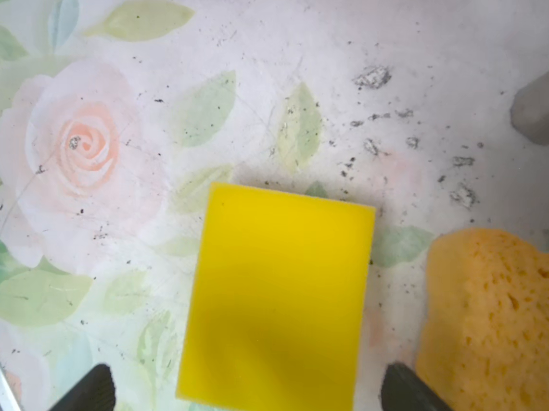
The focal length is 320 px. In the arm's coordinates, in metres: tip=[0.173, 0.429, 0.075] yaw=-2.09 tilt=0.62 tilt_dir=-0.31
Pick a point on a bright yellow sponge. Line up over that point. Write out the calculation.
Bright yellow sponge: pixel (278, 307)
Spot straight below the gripper: (258, 345)
Gap right in the picture ≈ 0.008 m
Gap up in the picture ≈ 0.014 m
Picture right, in the arm's axes = (cos(yaw), sin(yaw)) = (cos(-2.09), sin(-2.09)) = (-0.496, -0.868)
Picture up, in the arm's axes = (-sin(yaw), cos(yaw)) = (0.868, -0.496)
Move = gap right × picture right + gap up × picture up = 0.008 × (-0.496, -0.868) + 0.014 × (0.868, -0.496) = (0.008, -0.014) m
Target = tip + move = (0.173, 0.429) + (0.008, -0.014) = (0.181, 0.415) m
Distance to move = √(0.008² + (-0.014)²) = 0.016 m
Lined up already (within 0.02 m)? 0.016 < 0.02, so yes
